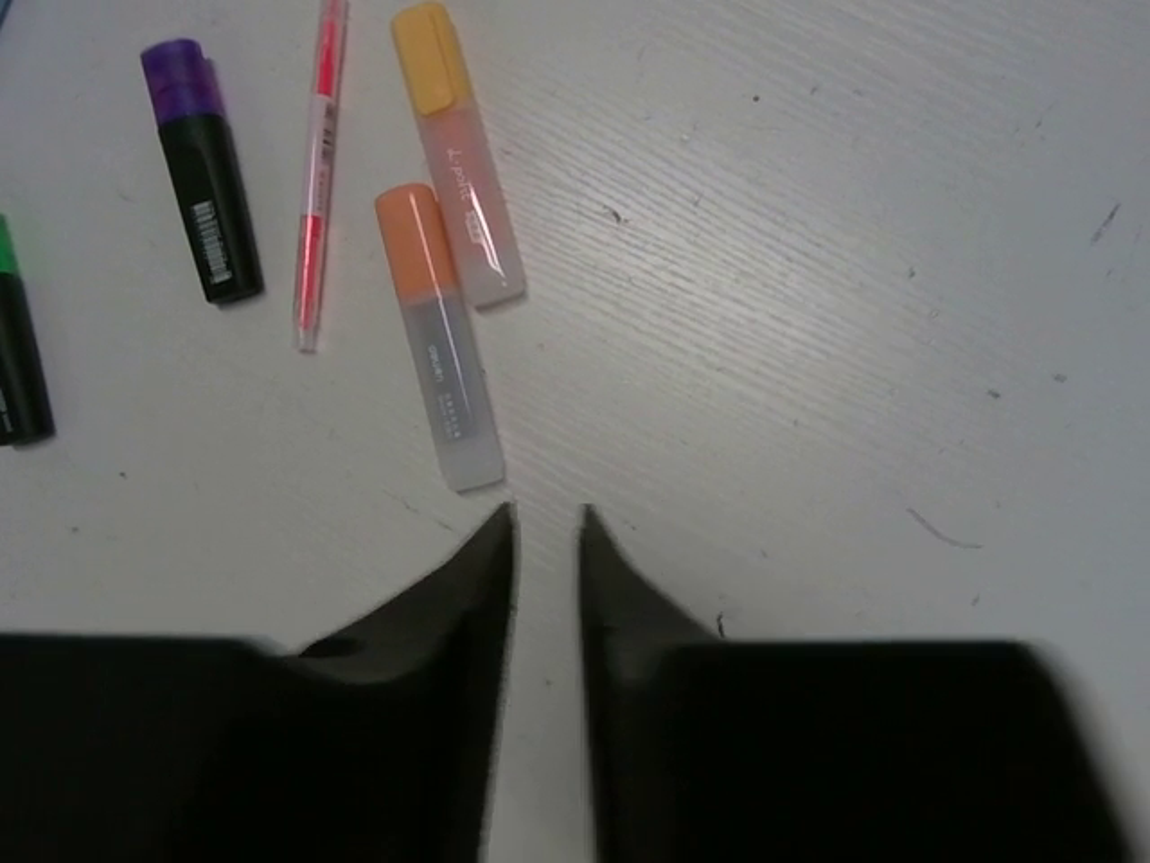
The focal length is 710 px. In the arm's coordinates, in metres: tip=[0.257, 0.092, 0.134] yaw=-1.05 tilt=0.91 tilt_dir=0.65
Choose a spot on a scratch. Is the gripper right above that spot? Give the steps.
Scratch: at (917, 516)
Going straight down, the gripper lands at: (612, 490)
Gap right in the picture ≈ 0.111 m
Gap up in the picture ≈ -0.008 m
Picture right, in the arm's axes = (cos(yaw), sin(yaw)) = (cos(-1.05), sin(-1.05)) = (0.498, -0.867)
Picture up, in the arm's axes = (-sin(yaw), cos(yaw)) = (0.867, 0.498)
Move = gap right × picture right + gap up × picture up = 0.111 × (0.498, -0.867) + (-0.008) × (0.867, 0.498) = (0.048, -0.100) m
Target = tip + move = (0.257, 0.092) + (0.048, -0.100) = (0.305, -0.008) m
Length of the move = √(0.048² + (-0.100)²) = 0.111 m
Lined up (within 0.02 m)? 0.111 ≥ 0.02, so no
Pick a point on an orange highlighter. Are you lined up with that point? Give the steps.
Orange highlighter: at (460, 162)
Going straight down, the gripper lands at: (612, 490)
Gap right in the picture ≈ -0.056 m
Gap up in the picture ≈ 0.123 m
Picture right, in the arm's axes = (cos(yaw), sin(yaw)) = (cos(-1.05), sin(-1.05)) = (0.498, -0.867)
Picture up, in the arm's axes = (-sin(yaw), cos(yaw)) = (0.867, 0.498)
Move = gap right × picture right + gap up × picture up = -0.056 × (0.498, -0.867) + 0.123 × (0.867, 0.498) = (0.079, 0.110) m
Target = tip + move = (0.257, 0.092) + (0.079, 0.110) = (0.336, 0.202) m
Length of the move = √(0.079² + 0.110²) = 0.135 m
Lined up (within 0.02 m)? 0.135 ≥ 0.02, so no
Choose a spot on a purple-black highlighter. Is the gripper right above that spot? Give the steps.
Purple-black highlighter: at (198, 142)
Going straight down, the gripper lands at: (612, 490)
Gap right in the picture ≈ -0.165 m
Gap up in the picture ≈ 0.138 m
Picture right, in the arm's axes = (cos(yaw), sin(yaw)) = (cos(-1.05), sin(-1.05)) = (0.498, -0.867)
Picture up, in the arm's axes = (-sin(yaw), cos(yaw)) = (0.867, 0.498)
Move = gap right × picture right + gap up × picture up = -0.165 × (0.498, -0.867) + 0.138 × (0.867, 0.498) = (0.037, 0.212) m
Target = tip + move = (0.257, 0.092) + (0.037, 0.212) = (0.294, 0.304) m
Length of the move = √(0.037² + 0.212²) = 0.215 m
Lined up (within 0.02 m)? 0.215 ≥ 0.02, so no
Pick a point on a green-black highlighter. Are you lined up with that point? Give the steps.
Green-black highlighter: at (26, 412)
Going straight down, the gripper lands at: (612, 490)
Gap right in the picture ≈ -0.254 m
Gap up in the picture ≈ 0.029 m
Picture right, in the arm's axes = (cos(yaw), sin(yaw)) = (cos(-1.05), sin(-1.05)) = (0.498, -0.867)
Picture up, in the arm's axes = (-sin(yaw), cos(yaw)) = (0.867, 0.498)
Move = gap right × picture right + gap up × picture up = -0.254 × (0.498, -0.867) + 0.029 × (0.867, 0.498) = (-0.101, 0.235) m
Target = tip + move = (0.257, 0.092) + (-0.101, 0.235) = (0.156, 0.327) m
Length of the move = √((-0.101)² + 0.235²) = 0.256 m
Lined up (within 0.02 m)? 0.256 ≥ 0.02, so no
